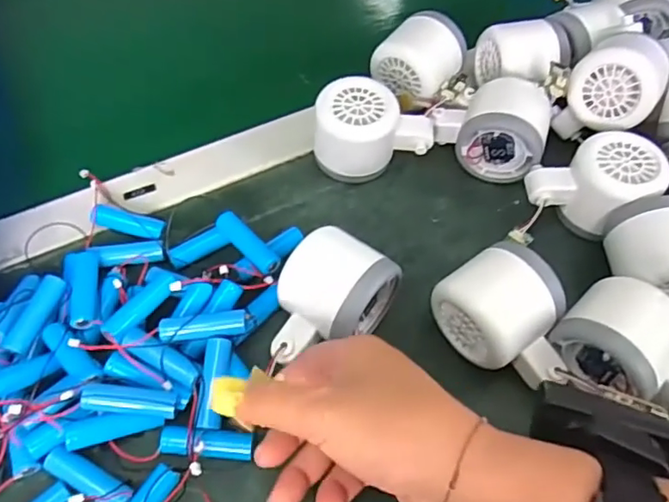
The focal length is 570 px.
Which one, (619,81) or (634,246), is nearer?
(634,246)

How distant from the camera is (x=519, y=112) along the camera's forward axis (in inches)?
15.47

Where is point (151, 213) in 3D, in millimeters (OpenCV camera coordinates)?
(-129, -26, 401)

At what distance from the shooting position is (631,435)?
241 millimetres

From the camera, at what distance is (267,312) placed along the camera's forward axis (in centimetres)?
34.5

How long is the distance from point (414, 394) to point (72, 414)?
18.5 centimetres

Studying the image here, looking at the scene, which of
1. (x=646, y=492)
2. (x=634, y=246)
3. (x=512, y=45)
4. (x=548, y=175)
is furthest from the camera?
(x=512, y=45)

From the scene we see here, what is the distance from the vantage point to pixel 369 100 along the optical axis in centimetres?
39.1

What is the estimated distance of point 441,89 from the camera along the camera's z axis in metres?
0.42

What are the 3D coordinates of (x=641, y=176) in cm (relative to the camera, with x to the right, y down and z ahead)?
(19.2, -4.7, 35.6)

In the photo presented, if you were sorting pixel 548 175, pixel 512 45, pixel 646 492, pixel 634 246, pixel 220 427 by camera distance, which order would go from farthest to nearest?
pixel 512 45 > pixel 548 175 > pixel 634 246 > pixel 220 427 > pixel 646 492

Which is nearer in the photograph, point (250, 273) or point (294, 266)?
point (294, 266)

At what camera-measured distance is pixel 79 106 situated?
1.937 feet

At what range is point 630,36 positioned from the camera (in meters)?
0.41

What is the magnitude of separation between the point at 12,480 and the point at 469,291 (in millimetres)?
265

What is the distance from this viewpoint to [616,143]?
37.0 centimetres

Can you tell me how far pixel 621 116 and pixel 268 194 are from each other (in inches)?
9.90

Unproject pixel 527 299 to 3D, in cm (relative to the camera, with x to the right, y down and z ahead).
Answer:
(10.5, 2.6, 30.8)

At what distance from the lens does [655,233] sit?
332 millimetres

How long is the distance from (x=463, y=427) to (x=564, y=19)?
34.2 cm

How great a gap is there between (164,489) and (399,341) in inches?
6.41

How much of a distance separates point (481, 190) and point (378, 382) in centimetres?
21.3

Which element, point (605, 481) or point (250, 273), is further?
point (250, 273)
